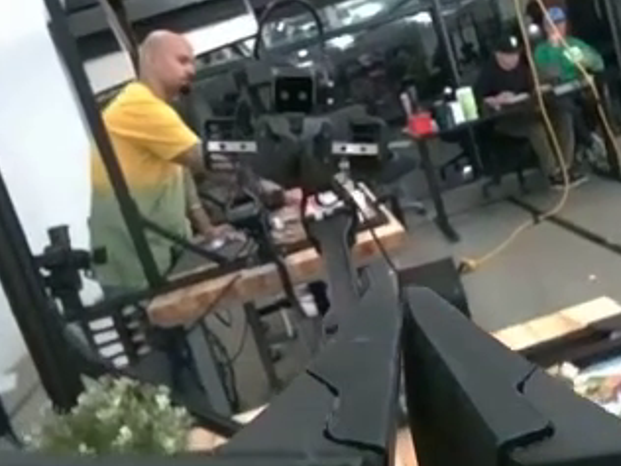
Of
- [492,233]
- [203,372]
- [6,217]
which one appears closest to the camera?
[6,217]

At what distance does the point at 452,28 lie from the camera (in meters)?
4.720

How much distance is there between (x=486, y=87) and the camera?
4711 millimetres

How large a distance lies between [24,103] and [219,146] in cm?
365.6

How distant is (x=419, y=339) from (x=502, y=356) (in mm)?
13

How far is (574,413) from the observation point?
6.5 centimetres

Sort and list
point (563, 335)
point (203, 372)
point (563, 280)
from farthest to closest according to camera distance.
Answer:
1. point (563, 280)
2. point (203, 372)
3. point (563, 335)

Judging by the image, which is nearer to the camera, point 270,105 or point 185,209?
point 270,105

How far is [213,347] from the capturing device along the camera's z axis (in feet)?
6.370

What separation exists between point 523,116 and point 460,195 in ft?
2.920

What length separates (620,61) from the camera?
474.7 centimetres

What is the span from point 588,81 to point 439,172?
1.311m

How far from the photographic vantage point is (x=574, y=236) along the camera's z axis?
3830 millimetres

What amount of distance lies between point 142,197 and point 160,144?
0.179 meters

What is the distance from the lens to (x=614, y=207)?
4125 mm

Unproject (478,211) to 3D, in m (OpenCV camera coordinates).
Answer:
(1.358, -0.176, 5.102)

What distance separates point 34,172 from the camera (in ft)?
12.722

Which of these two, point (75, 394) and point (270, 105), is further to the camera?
point (75, 394)

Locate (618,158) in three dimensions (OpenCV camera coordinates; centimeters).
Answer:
(236.7, -57.4, 477.1)

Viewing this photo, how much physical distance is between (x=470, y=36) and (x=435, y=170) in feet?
3.461

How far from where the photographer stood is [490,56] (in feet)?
15.424

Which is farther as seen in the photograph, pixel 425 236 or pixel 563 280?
pixel 425 236

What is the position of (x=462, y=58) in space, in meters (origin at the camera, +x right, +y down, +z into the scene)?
(1.156, -1.324, 4.758)
